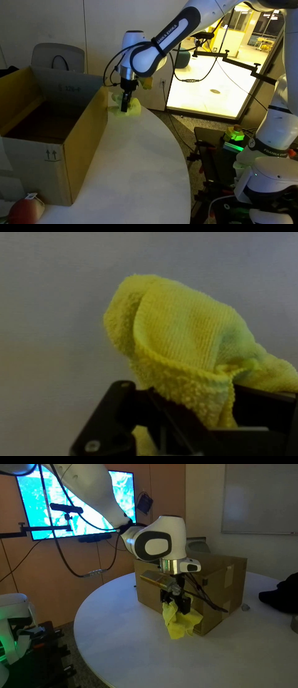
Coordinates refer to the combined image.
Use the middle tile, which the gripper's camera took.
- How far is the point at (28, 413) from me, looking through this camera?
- 34.1 centimeters
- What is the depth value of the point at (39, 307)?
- 28.4 centimeters
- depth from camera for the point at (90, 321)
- 28.7 centimeters
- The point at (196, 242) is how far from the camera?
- 24.8 centimeters
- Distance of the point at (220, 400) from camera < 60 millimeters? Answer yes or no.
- no
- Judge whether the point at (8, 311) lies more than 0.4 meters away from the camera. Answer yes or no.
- no
